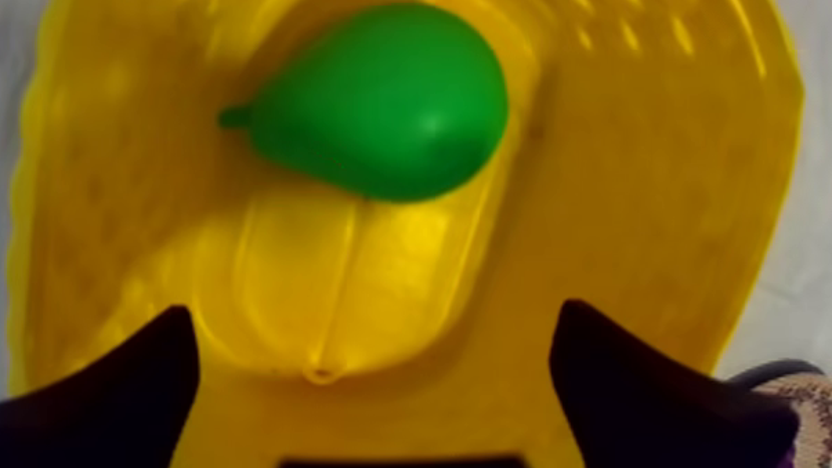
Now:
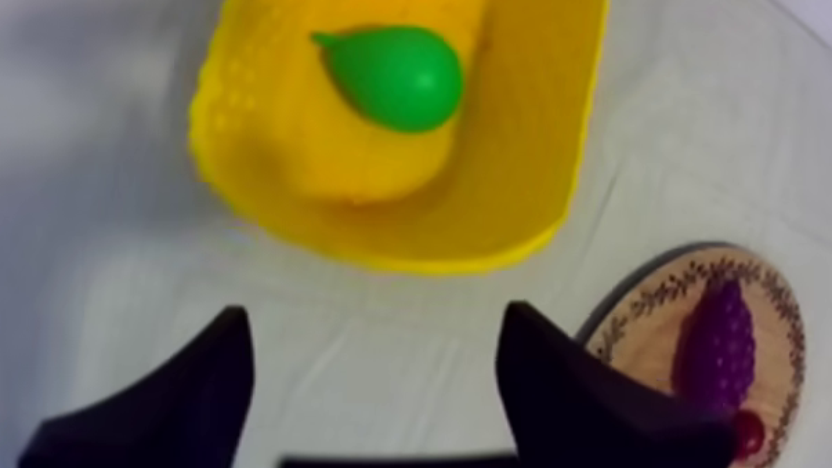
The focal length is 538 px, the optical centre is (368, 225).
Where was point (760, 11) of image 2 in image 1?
out of view
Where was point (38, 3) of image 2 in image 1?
out of view
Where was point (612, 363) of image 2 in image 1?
out of view
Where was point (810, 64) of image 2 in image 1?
out of view
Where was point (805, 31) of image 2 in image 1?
out of view
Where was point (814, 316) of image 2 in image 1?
out of view
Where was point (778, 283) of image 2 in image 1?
[831, 394]
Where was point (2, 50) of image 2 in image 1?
out of view
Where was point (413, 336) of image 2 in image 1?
out of view
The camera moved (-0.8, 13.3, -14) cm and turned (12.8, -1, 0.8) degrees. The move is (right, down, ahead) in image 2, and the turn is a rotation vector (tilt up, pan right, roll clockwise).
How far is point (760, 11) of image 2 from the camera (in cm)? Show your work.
Same point in image 1: out of view, so can't triangulate
Depth ≈ 37.7 cm
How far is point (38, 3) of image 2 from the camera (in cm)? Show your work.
Same point in image 1: out of view, so can't triangulate
Depth ≈ 30.8 cm
